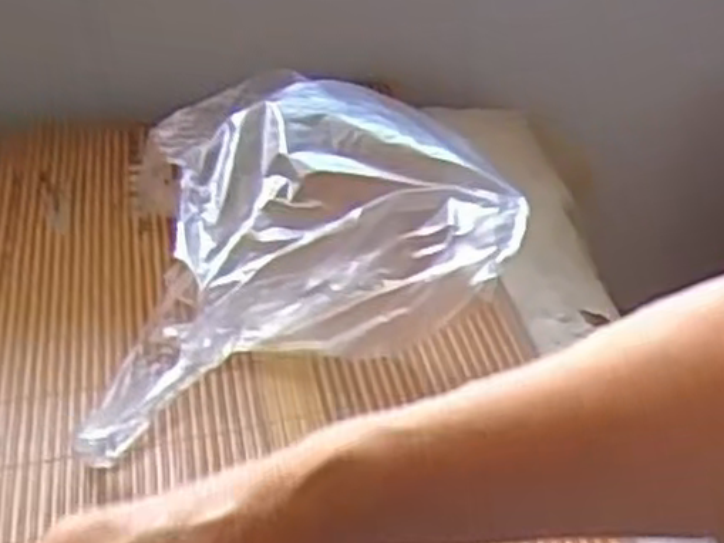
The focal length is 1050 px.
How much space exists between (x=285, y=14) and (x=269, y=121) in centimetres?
75.2

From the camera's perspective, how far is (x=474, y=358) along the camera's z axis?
768 mm

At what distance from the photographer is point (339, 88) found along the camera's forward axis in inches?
32.89

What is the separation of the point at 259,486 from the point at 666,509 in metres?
0.12

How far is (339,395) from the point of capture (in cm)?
76.3

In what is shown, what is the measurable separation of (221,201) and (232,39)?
0.80m

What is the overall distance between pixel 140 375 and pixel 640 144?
34.26 inches

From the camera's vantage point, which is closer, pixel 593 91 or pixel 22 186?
pixel 22 186

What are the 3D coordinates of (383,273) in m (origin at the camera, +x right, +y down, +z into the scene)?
(0.015, 0.002, 0.748)

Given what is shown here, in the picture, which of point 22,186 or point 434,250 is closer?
point 434,250

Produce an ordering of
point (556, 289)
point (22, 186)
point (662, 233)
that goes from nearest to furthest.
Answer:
point (556, 289), point (22, 186), point (662, 233)

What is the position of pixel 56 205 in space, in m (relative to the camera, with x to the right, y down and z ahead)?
(-0.280, -0.061, 0.986)

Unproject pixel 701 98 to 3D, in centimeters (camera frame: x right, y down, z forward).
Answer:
(45.6, -23.2, 138.4)

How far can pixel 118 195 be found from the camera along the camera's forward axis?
1.02 meters

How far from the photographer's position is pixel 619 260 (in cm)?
154.5

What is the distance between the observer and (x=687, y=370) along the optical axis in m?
0.29

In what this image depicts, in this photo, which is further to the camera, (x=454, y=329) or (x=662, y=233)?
(x=662, y=233)

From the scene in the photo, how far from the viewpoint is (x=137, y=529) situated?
1.008ft

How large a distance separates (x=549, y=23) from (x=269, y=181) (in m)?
0.81

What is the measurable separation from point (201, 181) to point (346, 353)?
171 mm

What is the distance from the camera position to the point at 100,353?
81.3cm

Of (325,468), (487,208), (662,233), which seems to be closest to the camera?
(325,468)

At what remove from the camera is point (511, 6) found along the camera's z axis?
4.733 ft
